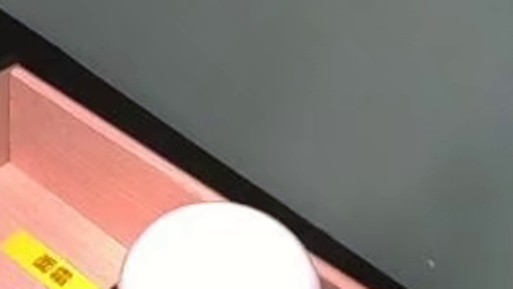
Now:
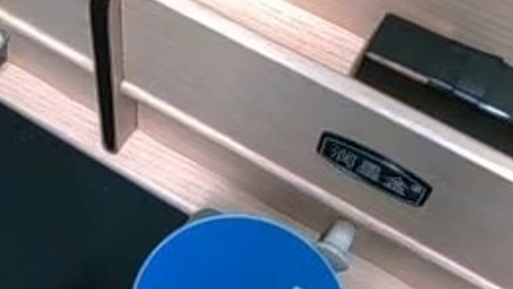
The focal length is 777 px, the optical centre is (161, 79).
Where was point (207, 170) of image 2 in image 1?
out of view
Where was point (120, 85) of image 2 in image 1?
out of view
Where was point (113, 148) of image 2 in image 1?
out of view
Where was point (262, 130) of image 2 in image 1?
out of view
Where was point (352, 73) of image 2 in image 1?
out of view
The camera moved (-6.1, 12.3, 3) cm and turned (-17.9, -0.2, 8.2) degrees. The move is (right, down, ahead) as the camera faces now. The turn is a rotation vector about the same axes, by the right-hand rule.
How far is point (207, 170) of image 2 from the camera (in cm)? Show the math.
Match in image 1: out of view, so can't triangulate
Depth ≈ 26.3 cm
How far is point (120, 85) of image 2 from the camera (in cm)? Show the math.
Match in image 1: out of view, so can't triangulate
Depth ≈ 23.7 cm
